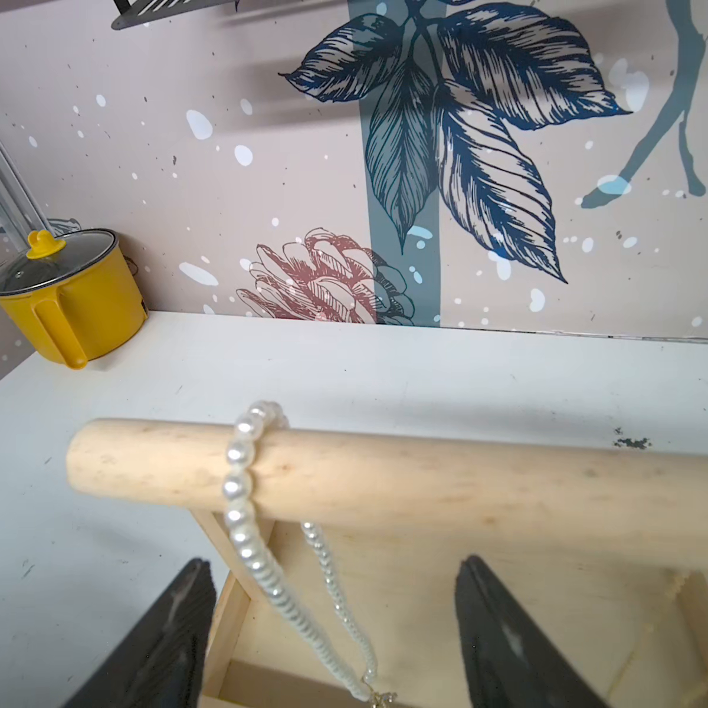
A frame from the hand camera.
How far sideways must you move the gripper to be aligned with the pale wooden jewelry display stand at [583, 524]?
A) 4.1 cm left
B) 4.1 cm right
B)
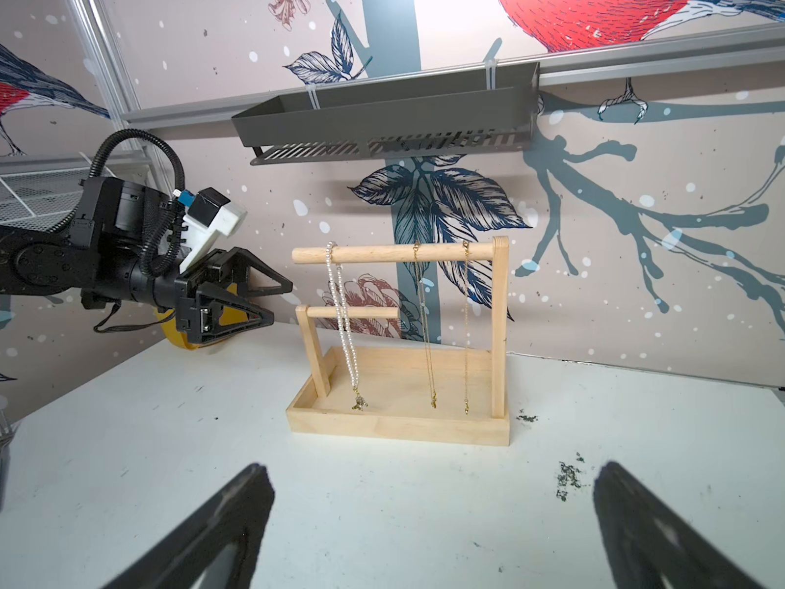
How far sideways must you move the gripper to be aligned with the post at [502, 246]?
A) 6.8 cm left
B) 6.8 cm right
B)
